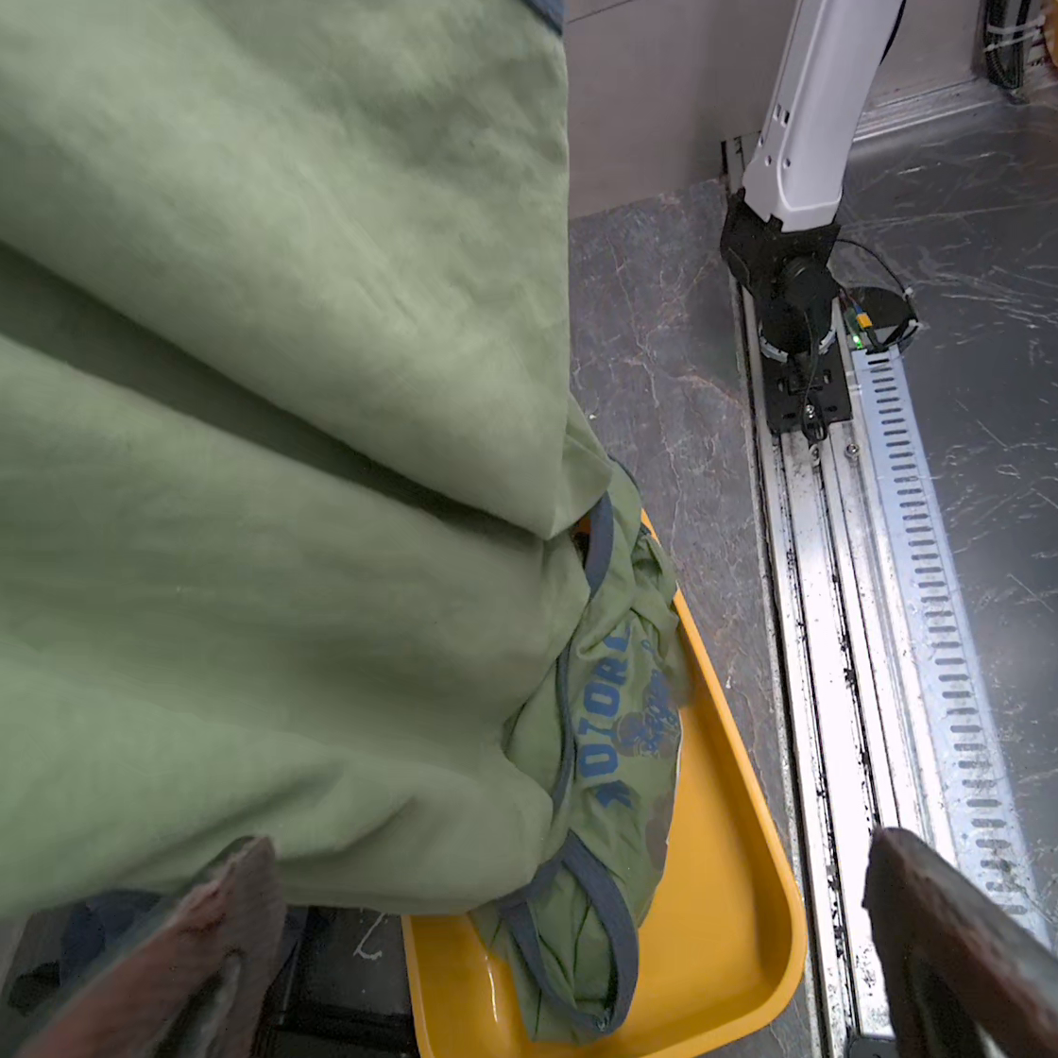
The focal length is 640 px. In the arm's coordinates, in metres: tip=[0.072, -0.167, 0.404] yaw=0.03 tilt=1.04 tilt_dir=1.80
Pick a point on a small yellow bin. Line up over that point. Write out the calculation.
Small yellow bin: pixel (724, 937)
Spot straight below the gripper: (766, 908)
Offset right in the image ≈ -0.030 m
Offset up in the image ≈ -0.014 m
Image right, in the arm's axes = (cos(yaw), sin(yaw)) = (cos(0.03), sin(0.03)) = (1.000, 0.030)
Image up, in the arm's axes = (-sin(yaw), cos(yaw)) = (-0.030, 1.000)
Move = offset right × image right + offset up × image up = -0.030 × (1.000, 0.030) + (-0.014) × (-0.030, 1.000) = (-0.030, -0.015) m
Goal = tip + move = (0.072, -0.167) + (-0.030, -0.015) = (0.042, -0.182) m
Length of the move = √((-0.030)² + (-0.015)²) = 0.034 m
Lined up before moving (within 0.02 m)? 0.034 ≥ 0.02, so no
